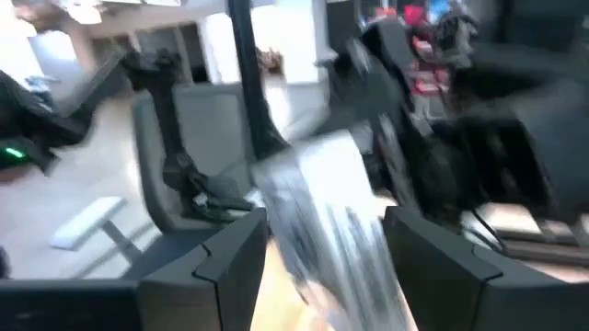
From where this photo was taken, how far away is point (212, 158) in cm? 108.7
Which is nearest the camera out of point (241, 73) and point (94, 207)? point (241, 73)
Say the depth of point (536, 165). I need it in cm. 13.1
Please report how much more distance separates the camera from point (106, 31) than from point (137, 134). I need it in cm. 339.2
